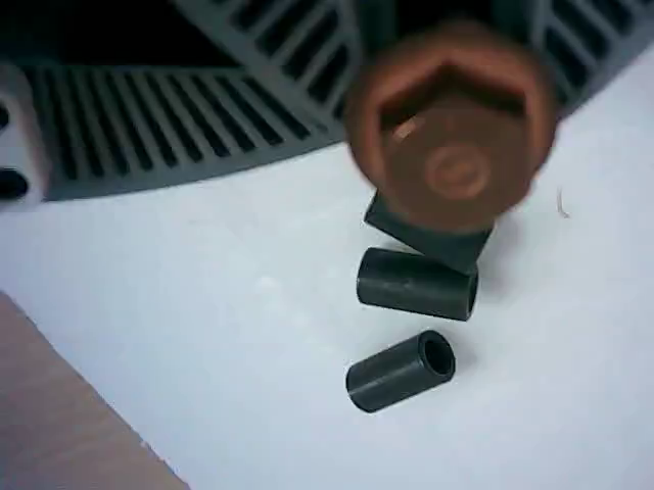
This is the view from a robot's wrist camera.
The point at 123,445 is at a depth of 20.4 cm.
In this image, the depth of the point at 113,435 is roughly 20.6 cm.
The direct distance between the point at 123,445 and the point at 113,435 works out to 0.6 cm.
